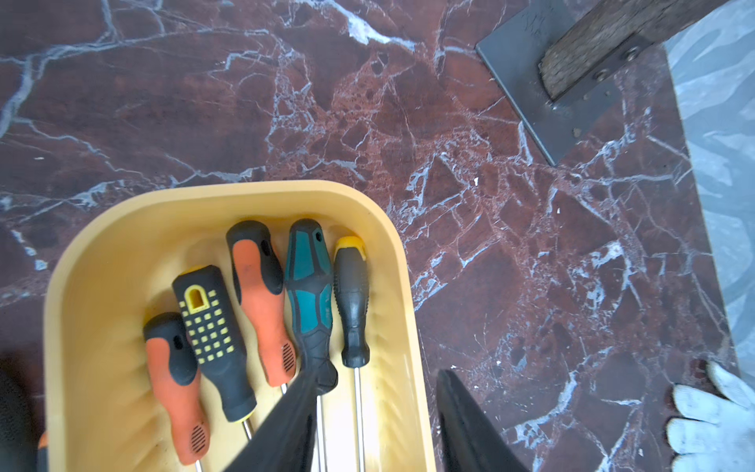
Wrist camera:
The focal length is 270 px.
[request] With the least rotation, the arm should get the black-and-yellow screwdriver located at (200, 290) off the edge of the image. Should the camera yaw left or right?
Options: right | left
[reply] right
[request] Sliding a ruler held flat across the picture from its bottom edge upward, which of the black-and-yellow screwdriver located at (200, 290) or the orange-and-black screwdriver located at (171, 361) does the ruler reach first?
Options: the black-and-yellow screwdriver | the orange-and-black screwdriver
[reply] the orange-and-black screwdriver
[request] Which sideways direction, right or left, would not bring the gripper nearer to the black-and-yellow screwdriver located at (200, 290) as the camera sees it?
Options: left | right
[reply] right
